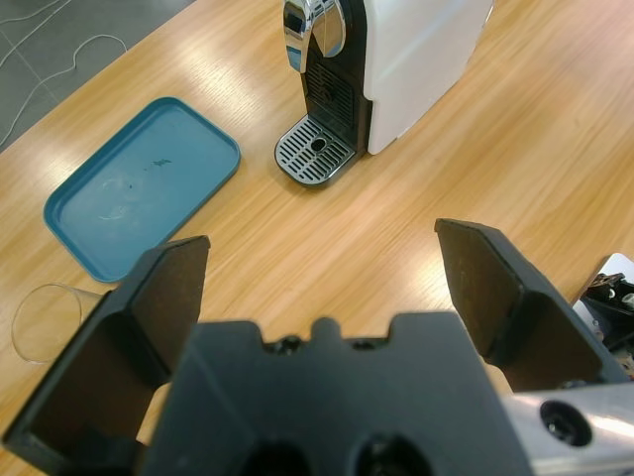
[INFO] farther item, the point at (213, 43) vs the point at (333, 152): point at (213, 43)
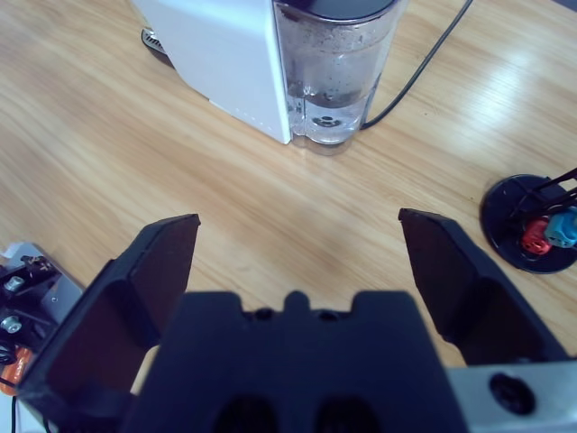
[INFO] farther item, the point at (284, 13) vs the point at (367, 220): point at (367, 220)
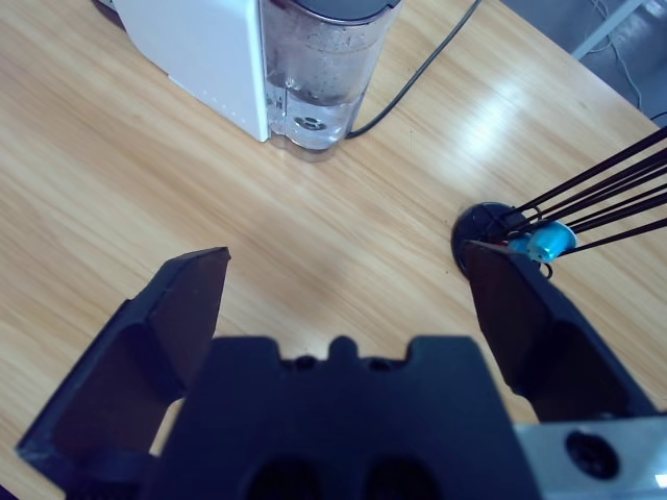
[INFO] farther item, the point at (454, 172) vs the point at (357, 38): point at (454, 172)
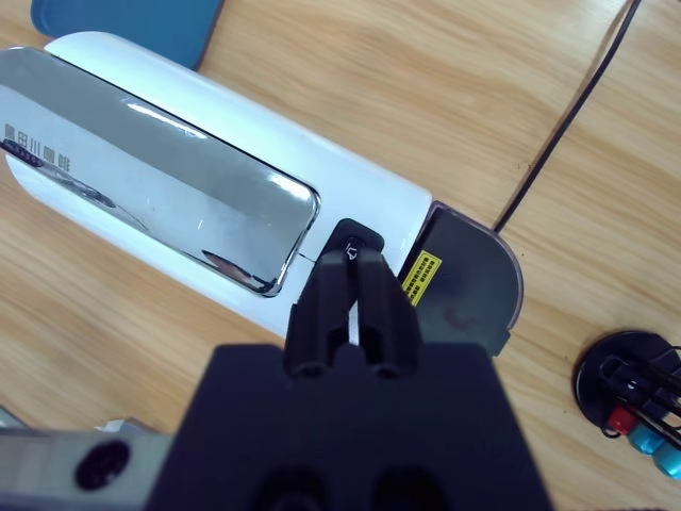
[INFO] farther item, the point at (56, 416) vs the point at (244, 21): point at (56, 416)
